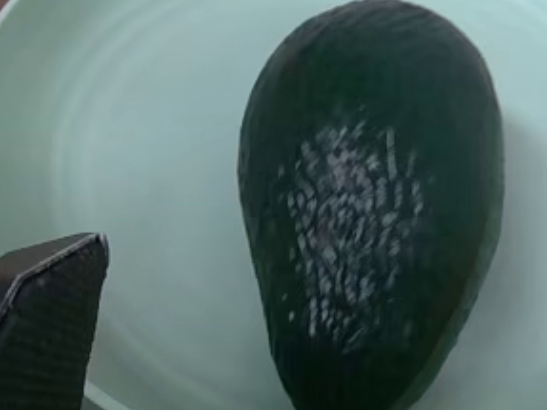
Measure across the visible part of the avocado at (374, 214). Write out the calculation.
Physical size ≈ 5.2 cm
Edges: (246, 233), (501, 197)
Size in pixels = √((501 - 246)² + (233 - 197)²) = 258 px
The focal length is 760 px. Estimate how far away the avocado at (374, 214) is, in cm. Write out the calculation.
Distance = focal length · physical size / size in pixels = 760 · 5.2 / 258 = 15.3 cm
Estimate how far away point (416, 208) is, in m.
0.139
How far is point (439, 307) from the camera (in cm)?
13.9
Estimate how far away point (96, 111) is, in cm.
20.3
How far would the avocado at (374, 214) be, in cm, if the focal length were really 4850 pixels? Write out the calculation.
Distance = focal length · physical size / size in pixels = 4850 · 5.2 / 258 = 97.8 cm
